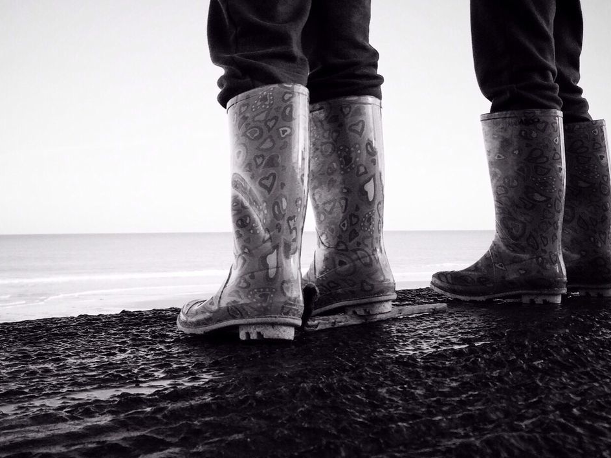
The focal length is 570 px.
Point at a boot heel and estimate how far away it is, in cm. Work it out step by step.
Pixel: (265, 332)
Edges: (239, 332), (292, 332)
Size in the image = 292 - 239 = 53 px
Actual size ≈ 6.8 cm
Distance from the camera = focal length · actual size / size in the image = 570 · 6.8 / 53 = 73.1 cm
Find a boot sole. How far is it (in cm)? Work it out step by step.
Pixel: (519, 294)
Edges: (430, 285), (566, 294)
Size in the image = √((566 - 430)² + (294 - 285)²) = 136 px
Actual size ≈ 23.3 cm
Distance from the camera = focal length · actual size / size in the image = 570 · 23.3 / 136 = 97.7 cm
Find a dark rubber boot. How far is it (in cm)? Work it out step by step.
Pixel: (261, 218)
Edges: (246, 337), (279, 86)
Size in the image = √((279 - 246)² + (337 - 86)²) = 253 px
Actual size ≈ 32.0 cm
Distance from the camera = focal length · actual size / size in the image = 570 · 32.0 / 253 = 72.1 cm
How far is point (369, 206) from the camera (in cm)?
82.9
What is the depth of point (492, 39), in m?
0.970
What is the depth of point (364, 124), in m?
0.823
